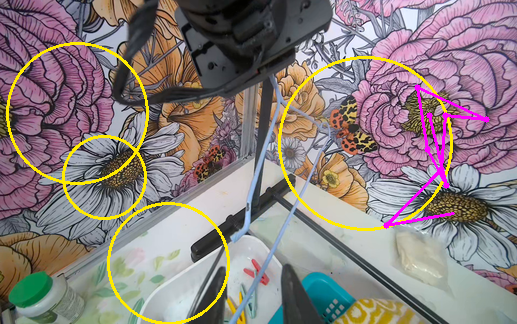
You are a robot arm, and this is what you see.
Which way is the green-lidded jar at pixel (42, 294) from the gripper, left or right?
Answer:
left
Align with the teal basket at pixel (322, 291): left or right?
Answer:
right
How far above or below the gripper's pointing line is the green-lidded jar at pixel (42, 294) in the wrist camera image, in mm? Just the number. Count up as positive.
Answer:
-177
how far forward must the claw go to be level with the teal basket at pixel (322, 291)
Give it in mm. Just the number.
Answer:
125
